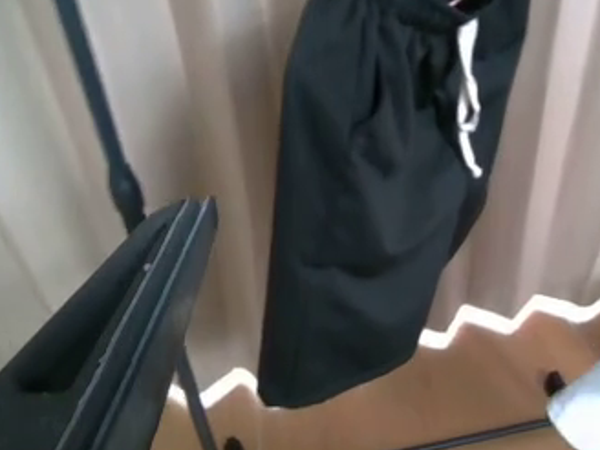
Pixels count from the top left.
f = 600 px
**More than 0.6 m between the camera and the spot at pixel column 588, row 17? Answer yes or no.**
yes

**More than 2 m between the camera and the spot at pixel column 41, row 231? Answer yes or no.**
no

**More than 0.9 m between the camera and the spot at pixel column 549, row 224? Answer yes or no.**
yes

